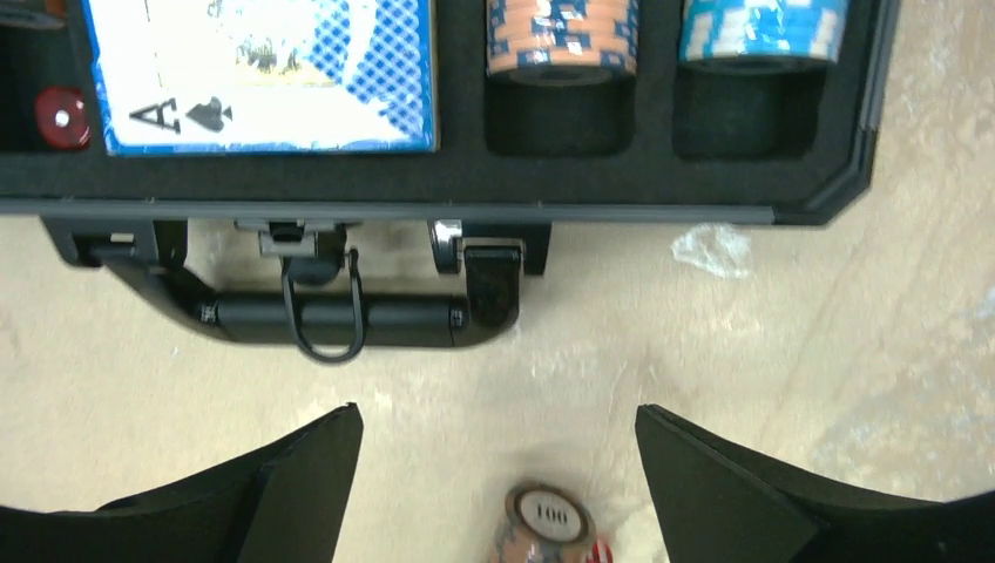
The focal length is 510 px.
I need the approach-axis distance from the fingertips to the case handle at (334, 314). Report lengths in cm. Leave out the unit.
5.0

